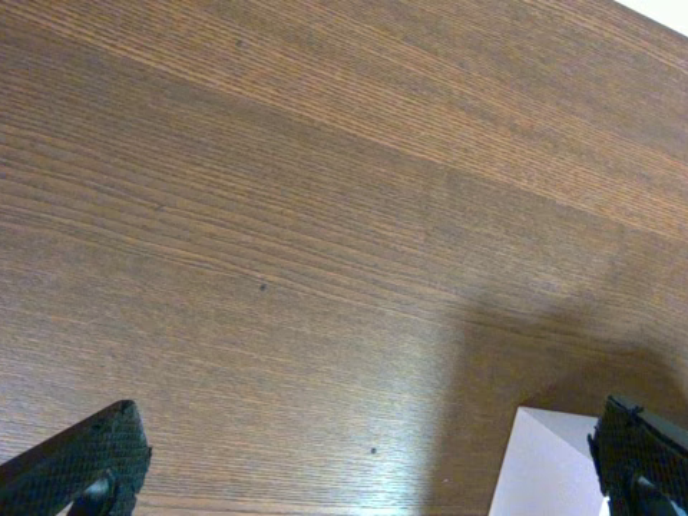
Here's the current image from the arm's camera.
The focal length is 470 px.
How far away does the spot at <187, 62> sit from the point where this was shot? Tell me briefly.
The distance between the lens and the spot at <187, 62> is 271 millimeters.
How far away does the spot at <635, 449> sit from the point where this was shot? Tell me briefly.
The distance between the lens and the spot at <635, 449> is 78 millimeters.
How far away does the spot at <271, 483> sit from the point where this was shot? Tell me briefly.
The distance between the lens and the spot at <271, 483> is 304 millimeters.
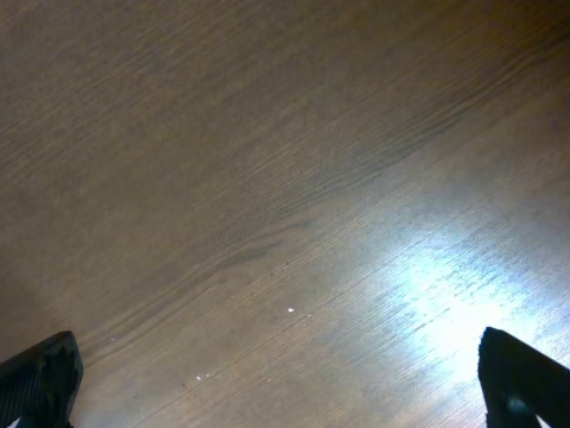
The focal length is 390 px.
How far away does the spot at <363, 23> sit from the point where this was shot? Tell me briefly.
The distance between the lens and the spot at <363, 23> is 336 millimeters.
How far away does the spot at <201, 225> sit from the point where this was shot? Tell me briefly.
The distance between the lens and the spot at <201, 225> is 339 millimeters.
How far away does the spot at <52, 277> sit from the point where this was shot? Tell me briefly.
The distance between the lens and the spot at <52, 277> is 326 millimeters.
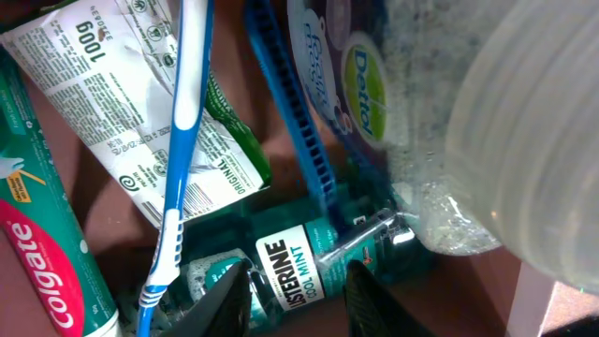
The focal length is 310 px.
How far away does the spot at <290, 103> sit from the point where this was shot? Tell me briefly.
The distance between the lens and the spot at <290, 103> is 124 millimeters.
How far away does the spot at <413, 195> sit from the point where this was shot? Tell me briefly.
The distance between the lens and the spot at <413, 195> is 61 millimeters.
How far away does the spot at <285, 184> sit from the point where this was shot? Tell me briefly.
The distance between the lens and the spot at <285, 184> is 167 millimeters.
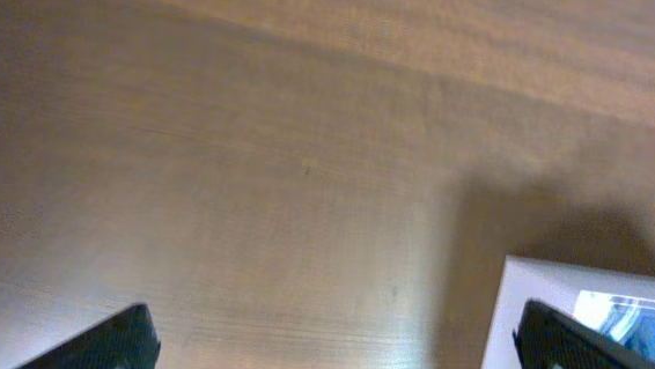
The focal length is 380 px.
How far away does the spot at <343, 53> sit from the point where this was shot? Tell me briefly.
The distance between the lens and the spot at <343, 53> is 318 millimeters.
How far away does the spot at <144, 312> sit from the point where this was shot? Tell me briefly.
The distance between the lens and the spot at <144, 312> is 91 millimeters.
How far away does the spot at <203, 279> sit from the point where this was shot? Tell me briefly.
The distance between the lens and the spot at <203, 279> is 322 millimeters.
